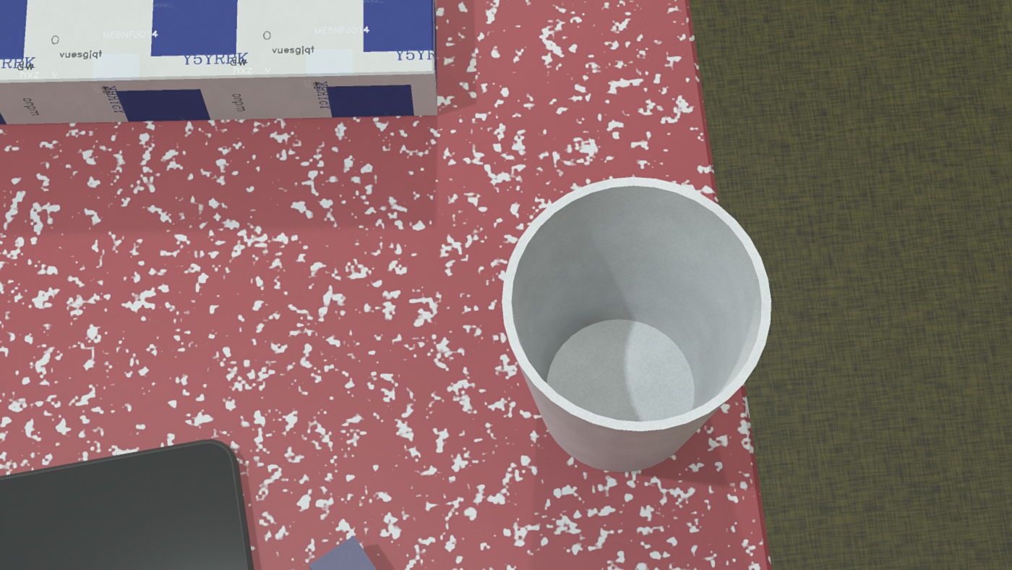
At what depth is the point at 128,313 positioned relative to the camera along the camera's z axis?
73.3cm

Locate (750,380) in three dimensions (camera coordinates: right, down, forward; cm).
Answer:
(21.0, 8.2, 169.2)

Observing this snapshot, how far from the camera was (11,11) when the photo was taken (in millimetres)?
734

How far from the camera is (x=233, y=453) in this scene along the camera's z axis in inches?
27.87

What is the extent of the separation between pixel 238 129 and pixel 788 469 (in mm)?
993

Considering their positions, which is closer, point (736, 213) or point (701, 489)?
point (701, 489)

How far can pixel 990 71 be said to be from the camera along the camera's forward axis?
1792 millimetres

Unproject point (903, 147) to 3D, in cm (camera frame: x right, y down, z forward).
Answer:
(35.6, -12.3, 176.7)

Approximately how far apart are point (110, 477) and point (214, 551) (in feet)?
0.153

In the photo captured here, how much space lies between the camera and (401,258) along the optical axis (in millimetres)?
740

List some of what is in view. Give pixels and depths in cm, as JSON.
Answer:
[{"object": "cup", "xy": [634, 317], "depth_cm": 72.5}]

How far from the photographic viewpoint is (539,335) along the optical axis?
0.691 m

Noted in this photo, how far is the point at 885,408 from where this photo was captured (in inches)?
66.29

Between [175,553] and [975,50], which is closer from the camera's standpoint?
[175,553]

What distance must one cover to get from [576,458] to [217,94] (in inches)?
7.50

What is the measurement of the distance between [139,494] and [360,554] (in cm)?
8.4

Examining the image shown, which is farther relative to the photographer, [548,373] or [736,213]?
[736,213]

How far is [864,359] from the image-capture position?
5.574ft
